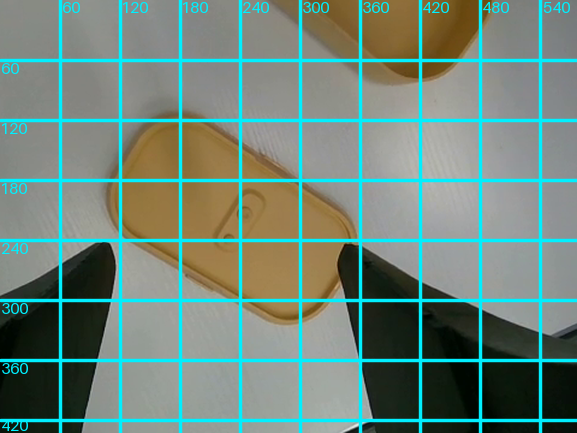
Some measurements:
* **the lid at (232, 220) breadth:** 10.1 cm
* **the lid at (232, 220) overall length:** 18.1 cm
